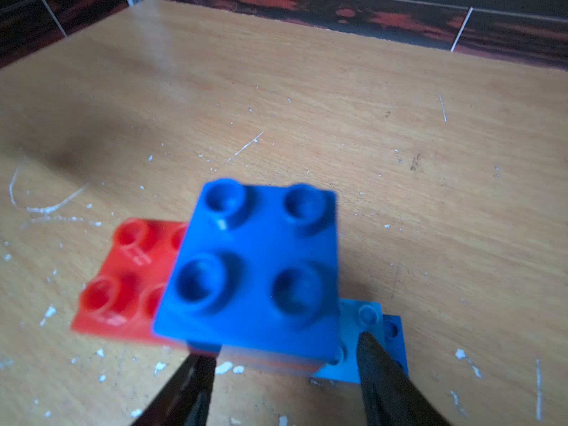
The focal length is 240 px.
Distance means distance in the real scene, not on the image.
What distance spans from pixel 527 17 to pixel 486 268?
0.36m

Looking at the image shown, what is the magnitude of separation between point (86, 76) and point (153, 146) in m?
0.21

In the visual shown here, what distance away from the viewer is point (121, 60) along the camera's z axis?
37.0cm

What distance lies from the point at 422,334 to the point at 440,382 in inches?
0.97

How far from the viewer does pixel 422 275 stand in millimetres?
180

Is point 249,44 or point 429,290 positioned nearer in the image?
point 429,290

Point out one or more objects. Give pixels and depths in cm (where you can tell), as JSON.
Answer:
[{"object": "light blue brick", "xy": [350, 320]}, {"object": "red-orange brick", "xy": [127, 280], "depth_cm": 6.2}, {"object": "dark blue square brick", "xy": [256, 266]}]

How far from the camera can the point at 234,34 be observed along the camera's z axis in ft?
1.34

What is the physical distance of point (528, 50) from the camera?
0.35 metres

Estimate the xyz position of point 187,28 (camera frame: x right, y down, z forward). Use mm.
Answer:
(-175, -312, 428)

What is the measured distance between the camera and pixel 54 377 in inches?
5.90

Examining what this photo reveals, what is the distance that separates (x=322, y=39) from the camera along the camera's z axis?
15.31 inches

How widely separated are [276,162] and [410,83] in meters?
0.22

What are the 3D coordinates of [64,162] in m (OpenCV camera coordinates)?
(-0.237, -0.050, 0.252)

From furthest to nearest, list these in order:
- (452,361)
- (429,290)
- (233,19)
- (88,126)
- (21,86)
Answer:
(233,19) > (21,86) > (88,126) > (429,290) > (452,361)

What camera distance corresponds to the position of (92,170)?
245 mm

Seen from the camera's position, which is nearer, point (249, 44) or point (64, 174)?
point (64, 174)

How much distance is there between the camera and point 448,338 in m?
0.16
